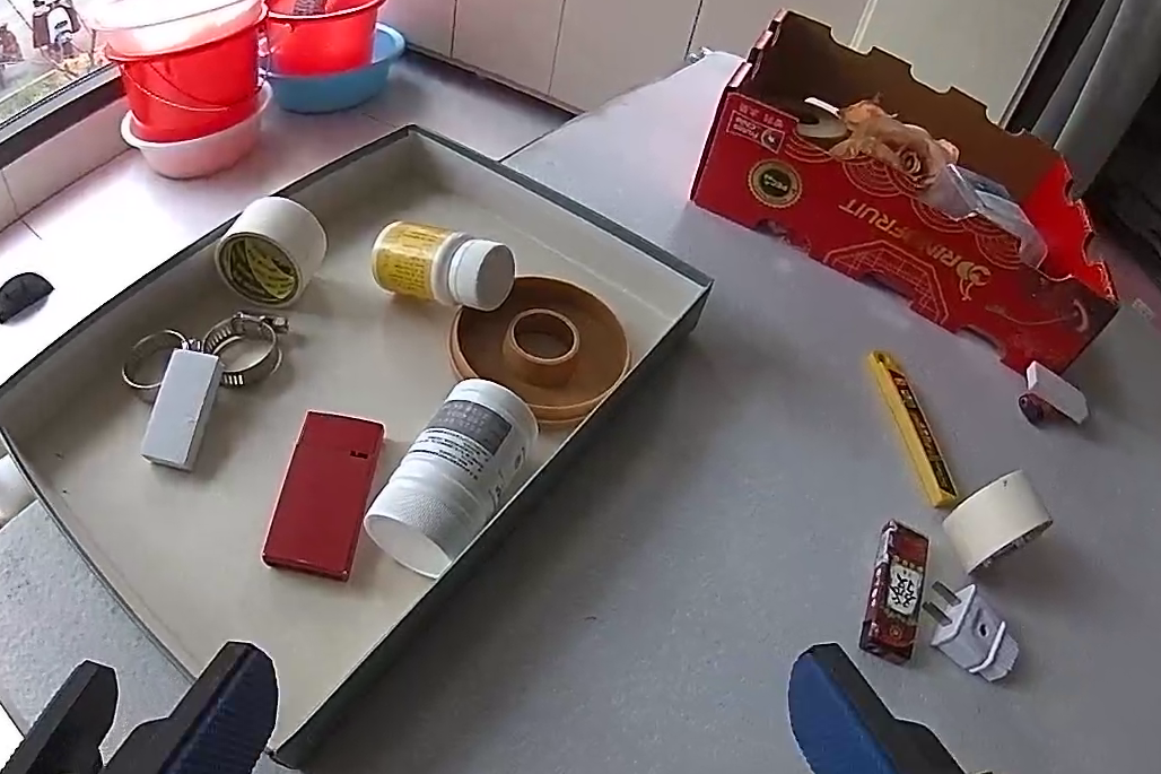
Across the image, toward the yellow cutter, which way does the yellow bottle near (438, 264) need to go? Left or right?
right
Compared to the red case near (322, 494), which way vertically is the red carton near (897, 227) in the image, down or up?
up
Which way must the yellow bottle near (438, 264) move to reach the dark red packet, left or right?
right
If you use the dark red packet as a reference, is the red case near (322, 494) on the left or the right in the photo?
left
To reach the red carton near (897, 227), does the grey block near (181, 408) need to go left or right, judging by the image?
right
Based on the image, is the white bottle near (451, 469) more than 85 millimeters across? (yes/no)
no
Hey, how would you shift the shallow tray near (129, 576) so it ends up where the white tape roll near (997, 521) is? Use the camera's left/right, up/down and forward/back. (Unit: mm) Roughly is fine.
right: 369 millimeters, up: 18 millimeters, forward: 24 millimeters
